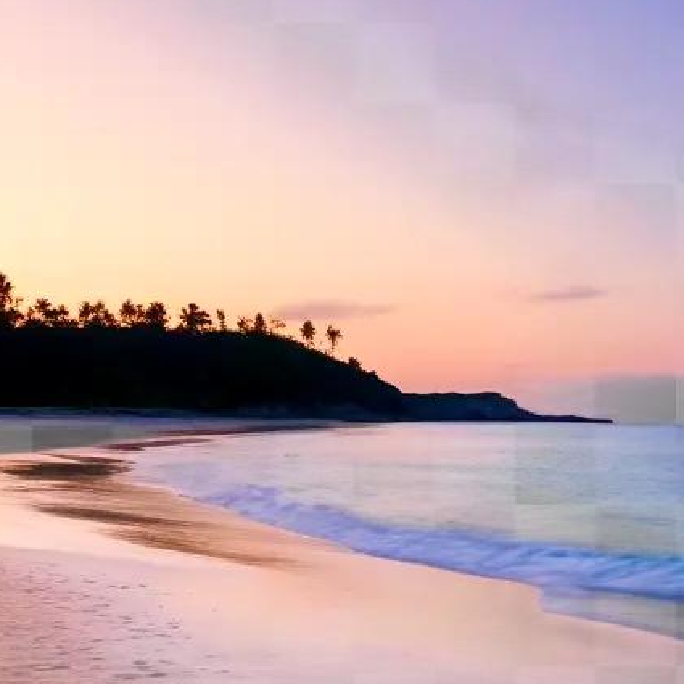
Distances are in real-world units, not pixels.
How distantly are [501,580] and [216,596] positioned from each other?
5.01 m

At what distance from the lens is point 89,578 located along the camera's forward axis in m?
11.4

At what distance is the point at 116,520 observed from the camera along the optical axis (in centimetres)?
1819

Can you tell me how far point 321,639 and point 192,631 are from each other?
116cm

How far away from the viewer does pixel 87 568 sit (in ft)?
39.7

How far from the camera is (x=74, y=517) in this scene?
59.5 feet

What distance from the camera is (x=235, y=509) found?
2340cm

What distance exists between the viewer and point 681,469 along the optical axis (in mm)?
52815

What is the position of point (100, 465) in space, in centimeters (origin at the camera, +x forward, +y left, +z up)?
(3631, 853, -467)

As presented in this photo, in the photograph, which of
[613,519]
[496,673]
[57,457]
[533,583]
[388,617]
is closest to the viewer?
[496,673]

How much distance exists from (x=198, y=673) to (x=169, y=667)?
0.29 meters

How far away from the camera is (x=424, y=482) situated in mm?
36234

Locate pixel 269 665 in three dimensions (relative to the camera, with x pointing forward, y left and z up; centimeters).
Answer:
(778, 57, -263)

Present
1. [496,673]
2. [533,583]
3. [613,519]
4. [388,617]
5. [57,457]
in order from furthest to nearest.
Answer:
[57,457] > [613,519] > [533,583] > [388,617] > [496,673]

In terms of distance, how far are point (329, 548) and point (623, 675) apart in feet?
32.1

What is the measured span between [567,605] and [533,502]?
55.4 feet

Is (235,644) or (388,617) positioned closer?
(235,644)

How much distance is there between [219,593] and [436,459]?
4606 cm

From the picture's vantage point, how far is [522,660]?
8.18 metres

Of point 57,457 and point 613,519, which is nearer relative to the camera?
point 613,519

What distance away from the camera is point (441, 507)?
2590 cm

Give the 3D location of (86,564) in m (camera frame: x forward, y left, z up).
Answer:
(12.47, 3.14, -2.84)
